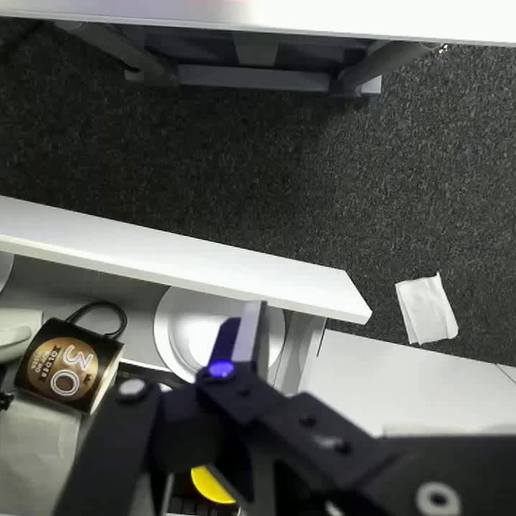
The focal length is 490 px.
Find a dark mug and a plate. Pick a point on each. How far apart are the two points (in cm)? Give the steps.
Dark mug: pixel (69, 362), depth ≈ 54.4 cm
Plate: pixel (193, 312), depth ≈ 58.8 cm
Offset in the image plane ≈ 13.7 cm
Depth offset = 58.8 − 54.4 = 4.4 cm
Distance = √(offset in the image plane² + depth offset²) = √(13.7² + 4.4²) = 14.4 cm
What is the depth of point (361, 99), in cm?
126.0
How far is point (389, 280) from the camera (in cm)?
139.1
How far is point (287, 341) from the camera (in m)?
0.646
